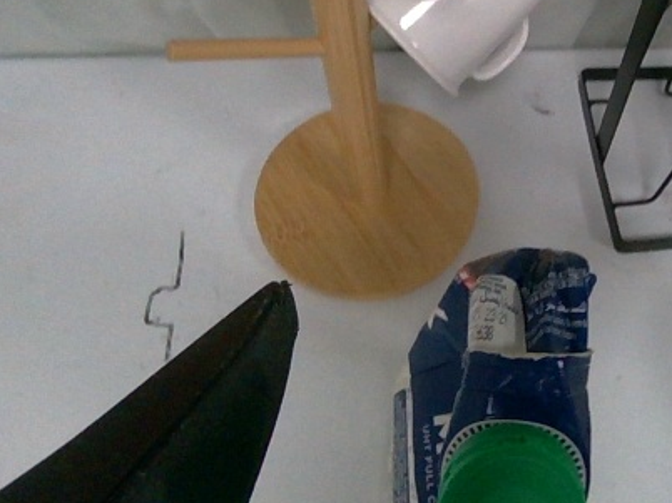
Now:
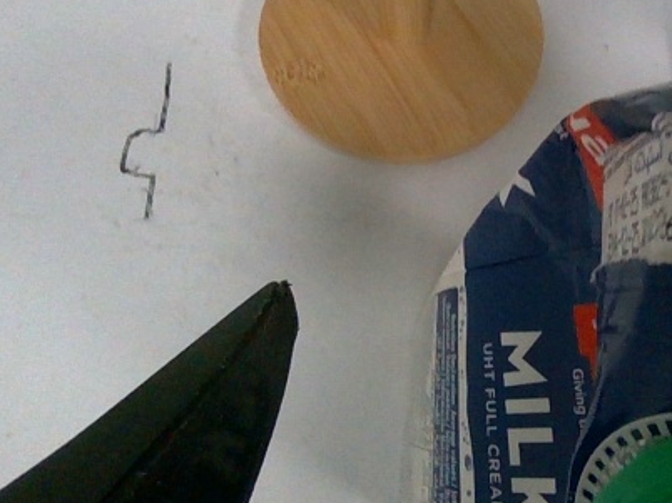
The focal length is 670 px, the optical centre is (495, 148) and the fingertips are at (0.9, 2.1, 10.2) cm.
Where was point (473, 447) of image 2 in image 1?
[419, 500]
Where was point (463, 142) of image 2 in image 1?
[417, 279]
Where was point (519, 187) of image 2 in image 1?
[438, 316]
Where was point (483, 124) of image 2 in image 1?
[433, 263]
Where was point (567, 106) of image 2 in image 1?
[496, 244]
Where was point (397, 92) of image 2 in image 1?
[364, 243]
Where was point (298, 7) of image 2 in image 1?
[285, 181]
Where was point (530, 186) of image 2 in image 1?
[445, 314]
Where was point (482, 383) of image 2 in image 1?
[423, 454]
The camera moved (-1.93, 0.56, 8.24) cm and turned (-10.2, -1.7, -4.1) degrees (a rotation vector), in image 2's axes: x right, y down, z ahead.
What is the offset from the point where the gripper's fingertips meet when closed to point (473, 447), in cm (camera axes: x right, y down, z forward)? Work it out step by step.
In image 1: (419, 500)
Lens distortion: small
Without the rotation = (419, 500) rotated by (10.2, 1.7, 4.1) degrees = (425, 354)
Disparity in y = 354 - 447 = -93 px
Pixels from centre = 354 - 148 = 206 px
Depth = (focal length * move down - pixels from centre * move ahead) / disparity = (670 * 0.56 - 206 * 8.24) / (-93) = (375.2 - 1697.44) / (-93) = -1322.24 / (-93) = 14.2 cm
Right of the camera = (x - centre x) * depth / focal length = (473 - 495) * 14.2 / 670 = -0.5 cm
Down from the camera = (y - centre y) * depth / focal length = (447 - 148) * 14.2 / 670 = 6.3 cm
From the fingertips = (right, down, depth) - fingertips = (-0.5, 6.3, 14.2) - (0.9, 2.1, 10.2) = (-1.4, 4.2, 4.0) cm
Would the fingertips close on that exact spot? no
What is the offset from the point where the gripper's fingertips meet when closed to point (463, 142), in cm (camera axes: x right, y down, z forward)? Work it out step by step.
In image 1: (417, 279)
Lens distortion: small
Without the rotation = (417, 279) rotated by (10.2, 1.7, 4.1) degrees = (434, 153)
Disparity in x = 434 - 463 = -29 px
Pixels from centre = 434 - 495 = -61 px
Depth = (focal length * move right - pixels from centre * move ahead) / disparity = (670 * (-1.93) - (-61) * 8.24) / (-29) = (-1293.1 - (-502.64)) / (-29) = -790.46 / (-29) = 27.3 cm
Right of the camera = (x - centre x) * depth / focal length = (463 - 495) * 27.3 / 670 = -1.3 cm
Down from the camera = (y - centre y) * depth / focal length = (142 - 148) * 27.3 / 670 = -0.2 cm
From the fingertips = (right, down, depth) - fingertips = (-1.3, -0.2, 27.3) - (0.9, 2.1, 10.2) = (-2.2, -2.3, 17.1) cm
Would the fingertips close on that exact spot? no
